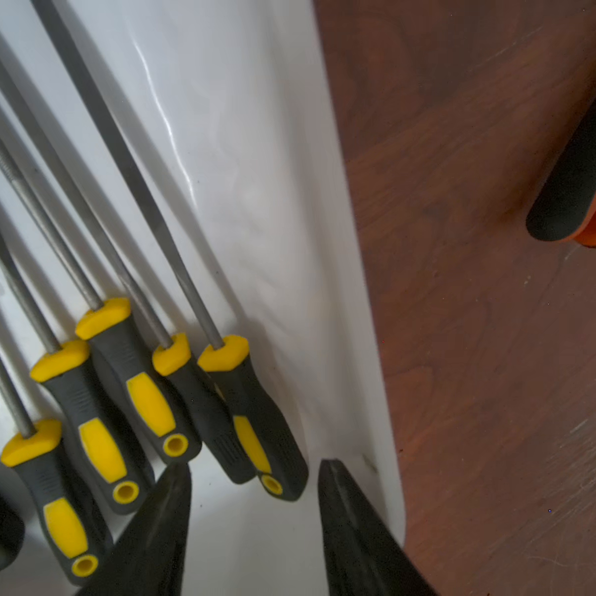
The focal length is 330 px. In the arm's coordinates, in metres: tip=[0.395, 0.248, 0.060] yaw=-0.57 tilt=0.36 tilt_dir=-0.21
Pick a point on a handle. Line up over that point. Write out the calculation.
Handle: at (264, 435)
Going straight down, the gripper lands at: (240, 428)
Offset right in the image ≈ 0.009 m
Offset up in the image ≈ -0.003 m
Image right, in the arm's axes = (cos(yaw), sin(yaw)) = (cos(-0.57), sin(-0.57)) = (0.842, -0.540)
Image up, in the arm's axes = (-sin(yaw), cos(yaw)) = (0.540, 0.842)
Move = offset right · image right + offset up · image up = 0.009 · (0.842, -0.540) + (-0.003) · (0.540, 0.842) = (0.006, -0.007) m
Target = tip + move = (0.395, 0.248) + (0.006, -0.007) = (0.401, 0.241) m
Length of the move = √(0.006² + (-0.007)²) = 0.009 m
Lined up before the move (within 0.02 m)? 0.009 < 0.02, so yes
